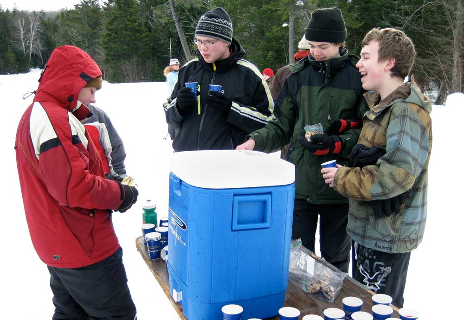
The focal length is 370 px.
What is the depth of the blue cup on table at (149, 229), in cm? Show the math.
Edge pixels: (144, 223), (144, 237)
Real span: about 7.3 cm
Span in the image = 237 - 223 = 14 px
Distance = focal length * real span / span in the image = 370 * 7.3 / 14 = 192.9 cm
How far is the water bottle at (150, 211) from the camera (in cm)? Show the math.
Edge pixels: (150, 199), (149, 223)
Real span: about 13.8 cm
Span in the image = sqrt((150 - 149)^2 + (223 - 199)^2) = 24 px
Distance = focal length * real span / span in the image = 370 * 13.8 / 24 = 212.8 cm
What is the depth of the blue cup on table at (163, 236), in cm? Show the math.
Edge pixels: (160, 226), (167, 245)
Real span: about 10.2 cm
Span in the image = sqrt((167 - 160)^2 + (245 - 226)^2) = 20 px
Distance = focal length * real span / span in the image = 370 * 10.2 / 20 = 188.7 cm
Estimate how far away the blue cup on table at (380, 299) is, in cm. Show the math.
Edge pixels: (371, 299), (392, 300)
Real span: about 7.1 cm
Span in the image = sqrt((392 - 371)^2 + (300 - 299)^2) = 21 px
Distance = focal length * real span / span in the image = 370 * 7.1 / 21 = 125.1 cm
